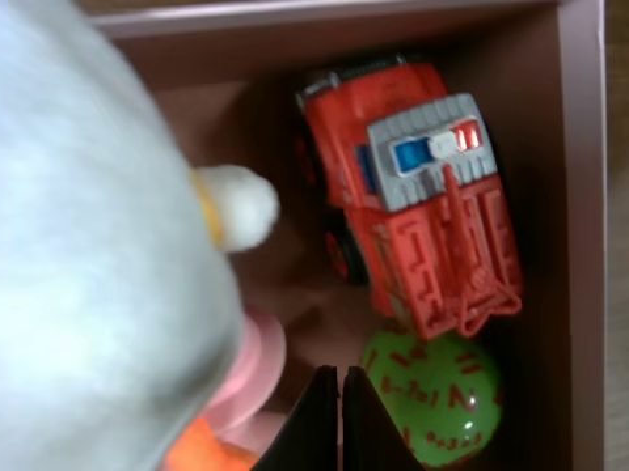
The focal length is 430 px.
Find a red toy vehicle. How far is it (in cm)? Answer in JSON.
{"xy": [397, 149], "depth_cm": 12.9}
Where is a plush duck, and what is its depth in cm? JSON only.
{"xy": [83, 301], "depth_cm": 6.9}
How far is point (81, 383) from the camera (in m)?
0.070
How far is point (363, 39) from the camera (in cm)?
13.2
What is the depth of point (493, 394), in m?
0.167
